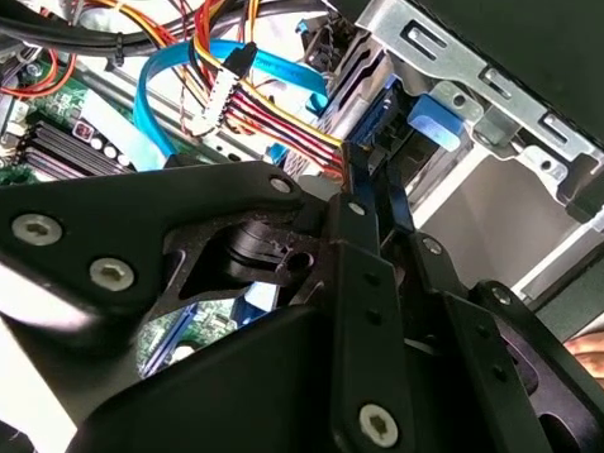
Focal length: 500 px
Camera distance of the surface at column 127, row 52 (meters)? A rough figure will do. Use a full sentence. Measured from the camera, the surface at column 127, row 52 is 0.25 m away.
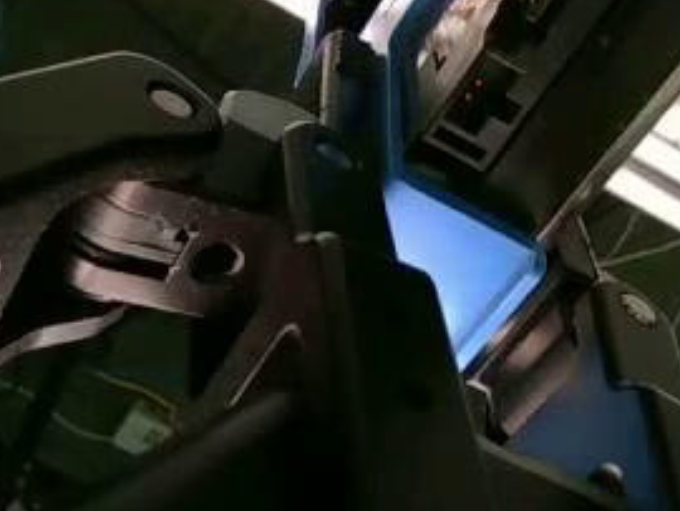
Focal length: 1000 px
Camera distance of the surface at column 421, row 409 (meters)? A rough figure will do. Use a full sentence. Measured from the camera, the surface at column 421, row 409 is 0.08 m away.
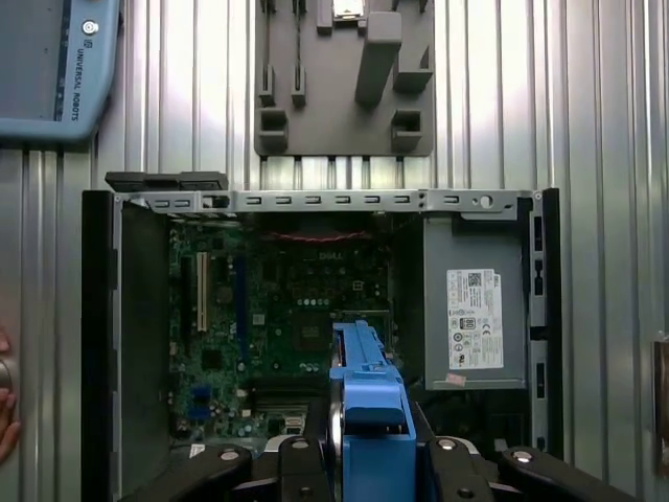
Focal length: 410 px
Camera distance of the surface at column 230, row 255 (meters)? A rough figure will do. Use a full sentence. Measured from the camera, the surface at column 230, row 255 is 0.46 m away.
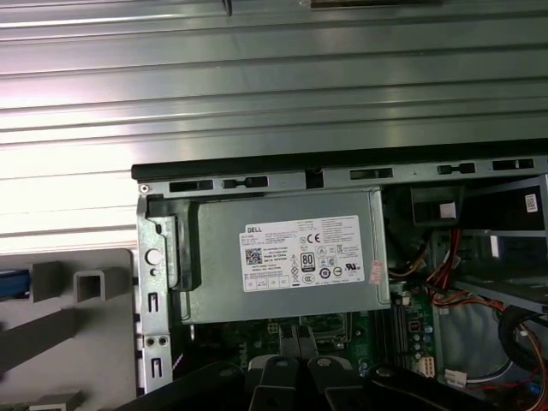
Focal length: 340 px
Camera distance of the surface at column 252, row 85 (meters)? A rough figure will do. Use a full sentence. Measured from the camera, the surface at column 252, row 85 is 0.38 m away.
